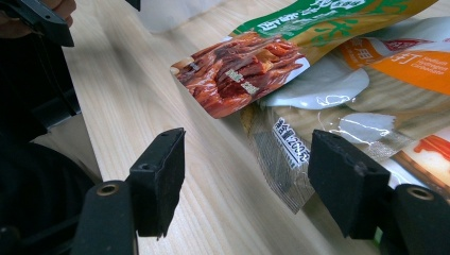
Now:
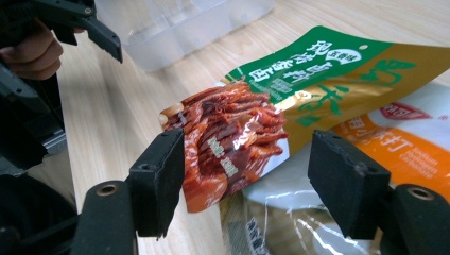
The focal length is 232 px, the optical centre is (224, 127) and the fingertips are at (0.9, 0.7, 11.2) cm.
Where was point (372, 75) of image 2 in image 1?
[378, 10]
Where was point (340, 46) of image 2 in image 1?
out of view
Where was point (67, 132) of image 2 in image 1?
[77, 90]
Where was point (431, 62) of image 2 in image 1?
out of view
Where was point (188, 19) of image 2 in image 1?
out of view
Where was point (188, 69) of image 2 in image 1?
[195, 29]
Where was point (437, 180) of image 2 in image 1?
[448, 75]
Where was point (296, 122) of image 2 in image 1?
[311, 46]
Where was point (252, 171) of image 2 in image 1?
[274, 83]
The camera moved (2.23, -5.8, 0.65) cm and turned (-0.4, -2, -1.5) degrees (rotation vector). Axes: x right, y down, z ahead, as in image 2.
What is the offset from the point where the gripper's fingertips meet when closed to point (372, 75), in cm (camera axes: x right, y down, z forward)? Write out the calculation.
In image 1: (378, 10)
Lens distortion: small
Without the rotation = (378, 10) rotated by (0.4, 2, 1.5) degrees = (394, 9)
Parallax in y = 9 - 75 = -66 px
Pixels from centre = 9 - 127 = -118 px
Depth = (focal length * move down - pixels from centre * move ahead) / parallax = (232 * (-5.8) - (-118) * 0.65) / (-66) = (-1345.6 - (-76.7)) / (-66) = -1268.9 / (-66) = 19.2 cm
Right of the camera = (x - centre x) * depth / focal length = (372 - 224) * 19.2 / 232 = 12.2 cm
Down from the camera = (y - centre y) * depth / focal length = (75 - 127) * 19.2 / 232 = -4.3 cm
From the fingertips = (right, down, depth) - fingertips = (12.2, -4.3, 19.2) - (0.9, 0.7, 11.2) = (11.3, -5.0, 8.0) cm
Would the fingertips close on that exact spot? no
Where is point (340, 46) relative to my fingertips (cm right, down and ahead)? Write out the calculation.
In image 1: out of view, so can't triangulate
Depth by eye: about 24.9 cm
Right of the camera = (x - centre x) * depth / focal length = (340 - 224) * 24.9 / 232 = 12.4 cm
Down from the camera = (y - centre y) * depth / focal length = (46 - 127) * 24.9 / 232 = -8.7 cm
From the fingertips = (right, down, depth) - fingertips = (12.4, -8.7, 24.9) - (0.9, 0.7, 11.2) = (11.5, -9.4, 13.7) cm
Would the fingertips close on that exact spot? no
